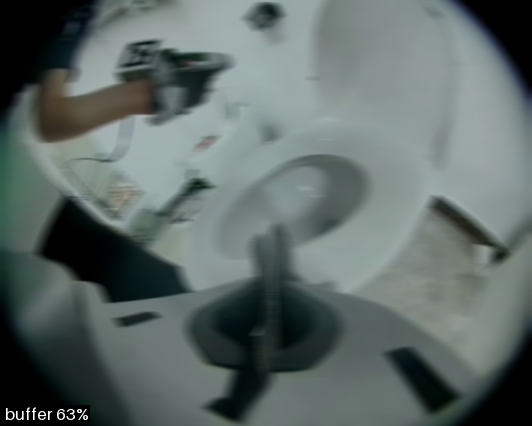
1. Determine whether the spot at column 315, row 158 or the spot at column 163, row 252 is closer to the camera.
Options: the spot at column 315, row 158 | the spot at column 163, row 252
the spot at column 315, row 158
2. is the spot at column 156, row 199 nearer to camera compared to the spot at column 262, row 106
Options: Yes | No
No
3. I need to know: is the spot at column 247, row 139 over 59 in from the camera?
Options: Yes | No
No
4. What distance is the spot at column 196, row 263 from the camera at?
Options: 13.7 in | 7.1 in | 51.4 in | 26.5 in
7.1 in
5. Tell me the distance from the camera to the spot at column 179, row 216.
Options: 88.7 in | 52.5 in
52.5 in
